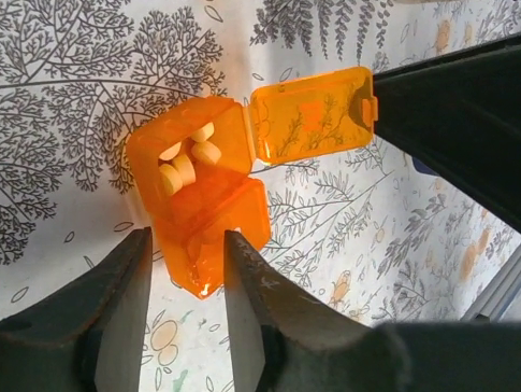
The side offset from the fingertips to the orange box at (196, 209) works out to 0.4 cm to the right.
